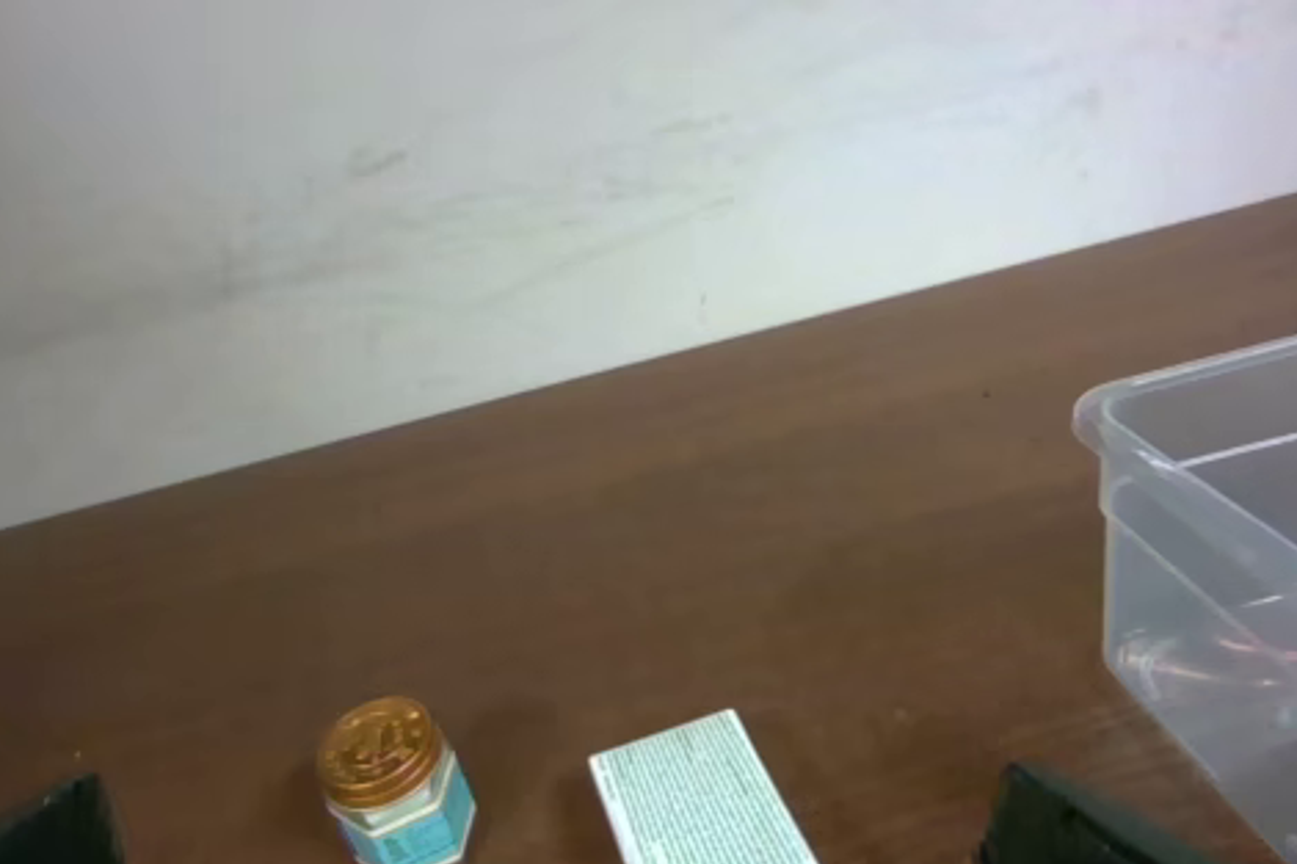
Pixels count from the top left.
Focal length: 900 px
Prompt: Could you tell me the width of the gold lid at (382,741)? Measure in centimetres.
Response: 3.8 centimetres.

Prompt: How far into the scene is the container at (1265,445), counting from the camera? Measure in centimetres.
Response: 28.2 centimetres.

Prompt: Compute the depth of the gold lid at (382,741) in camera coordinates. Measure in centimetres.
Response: 28.7 centimetres.

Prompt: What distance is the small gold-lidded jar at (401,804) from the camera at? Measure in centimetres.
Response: 27.7 centimetres.

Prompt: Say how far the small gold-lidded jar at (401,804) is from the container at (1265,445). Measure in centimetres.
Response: 29.5 centimetres.

